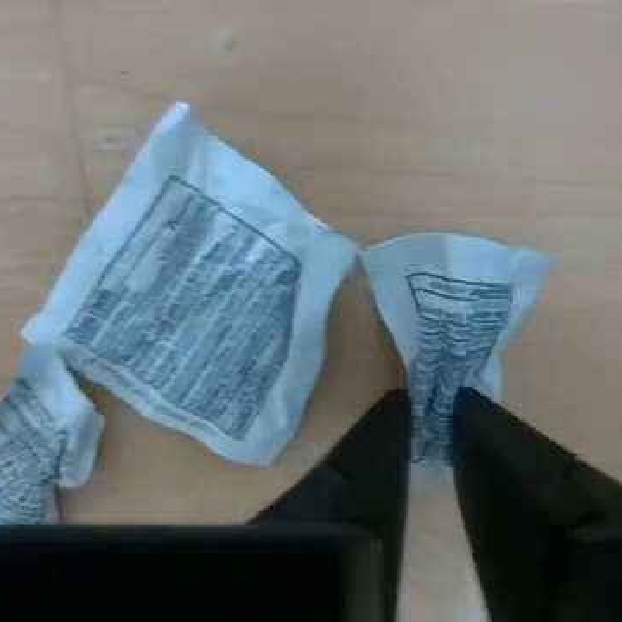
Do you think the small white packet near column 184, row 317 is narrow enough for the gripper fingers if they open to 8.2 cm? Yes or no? yes
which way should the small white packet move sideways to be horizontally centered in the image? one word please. right
